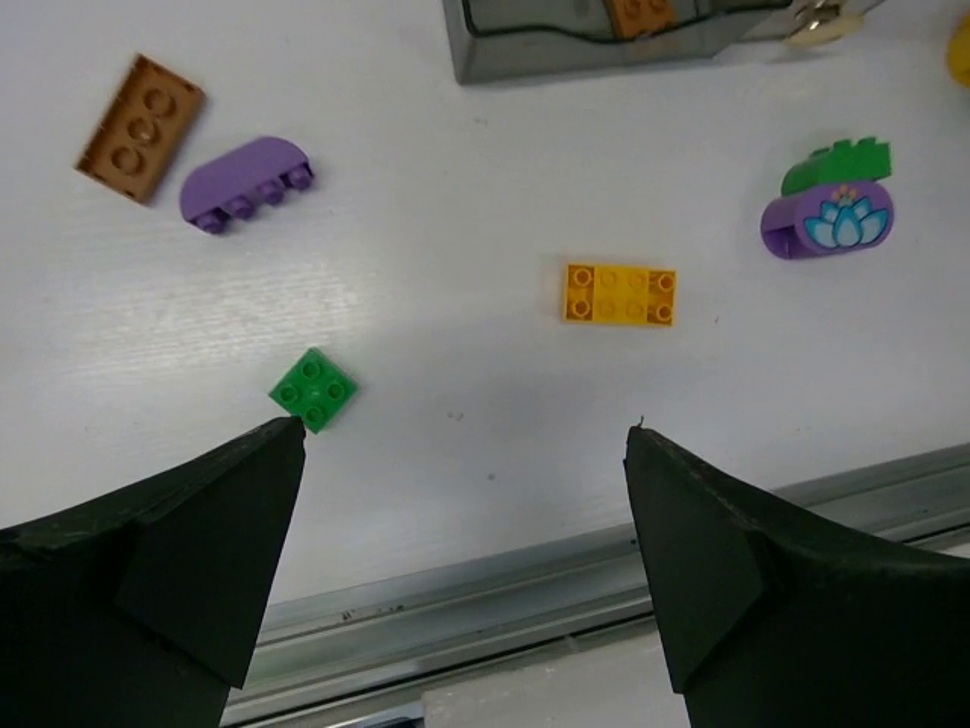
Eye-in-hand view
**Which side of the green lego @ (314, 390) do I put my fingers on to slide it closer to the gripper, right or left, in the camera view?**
left

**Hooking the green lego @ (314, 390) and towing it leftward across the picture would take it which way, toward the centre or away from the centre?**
away from the centre

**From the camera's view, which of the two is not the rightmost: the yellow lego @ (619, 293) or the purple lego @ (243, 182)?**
the purple lego

